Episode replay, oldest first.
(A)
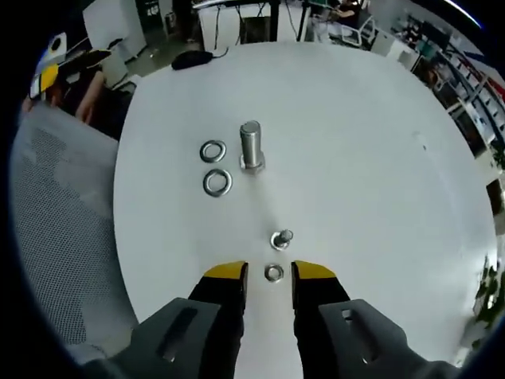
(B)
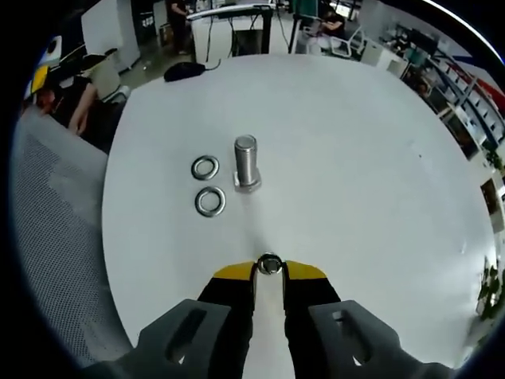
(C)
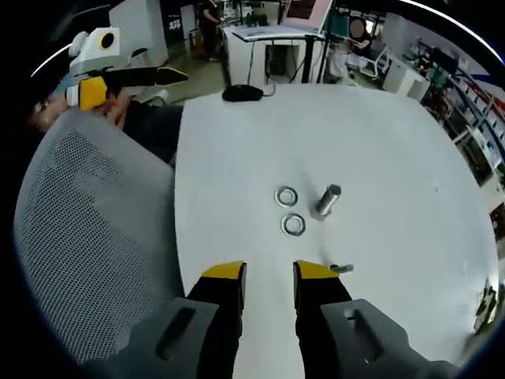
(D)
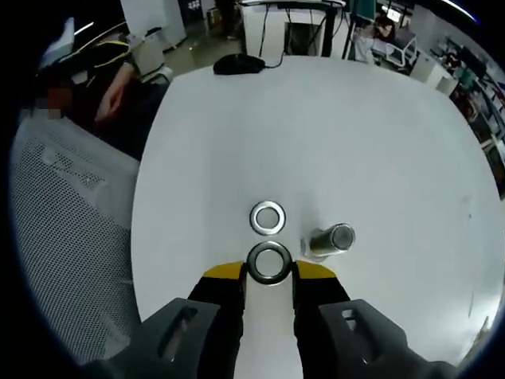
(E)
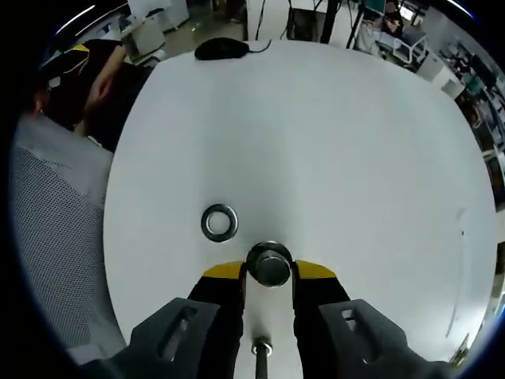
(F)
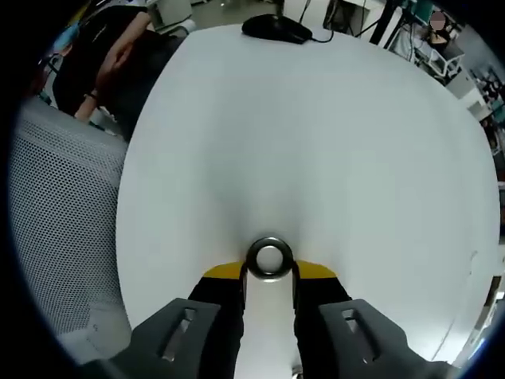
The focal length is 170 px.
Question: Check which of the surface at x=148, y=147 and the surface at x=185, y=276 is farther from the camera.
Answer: The surface at x=148, y=147

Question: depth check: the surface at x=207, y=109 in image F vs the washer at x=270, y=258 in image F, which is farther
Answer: The surface at x=207, y=109 in image F

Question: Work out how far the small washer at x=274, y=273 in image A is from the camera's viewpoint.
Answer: Approx. 16.0 cm

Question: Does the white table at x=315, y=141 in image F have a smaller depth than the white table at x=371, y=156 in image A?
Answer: Yes

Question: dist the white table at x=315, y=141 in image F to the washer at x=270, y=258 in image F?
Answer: Approx. 11.0 cm

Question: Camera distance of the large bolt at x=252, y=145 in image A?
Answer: Approx. 15.8 cm

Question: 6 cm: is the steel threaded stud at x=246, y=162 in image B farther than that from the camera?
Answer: Yes

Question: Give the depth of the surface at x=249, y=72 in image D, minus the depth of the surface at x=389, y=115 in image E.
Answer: 9.5 cm

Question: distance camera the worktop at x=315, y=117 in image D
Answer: Approx. 22.0 cm

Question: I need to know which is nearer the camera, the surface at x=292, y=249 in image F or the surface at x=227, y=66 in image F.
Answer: The surface at x=292, y=249 in image F

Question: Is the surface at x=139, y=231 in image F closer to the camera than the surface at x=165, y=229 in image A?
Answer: Yes

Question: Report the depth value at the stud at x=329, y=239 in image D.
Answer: Approx. 9.2 cm

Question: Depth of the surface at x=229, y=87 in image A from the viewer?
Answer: Approx. 27.2 cm

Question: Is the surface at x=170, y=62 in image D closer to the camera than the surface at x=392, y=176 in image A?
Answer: No

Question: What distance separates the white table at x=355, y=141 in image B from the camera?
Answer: Approx. 23.1 cm

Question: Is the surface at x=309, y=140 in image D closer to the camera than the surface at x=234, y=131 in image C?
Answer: Yes

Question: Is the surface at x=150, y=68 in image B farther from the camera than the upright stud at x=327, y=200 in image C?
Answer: Yes

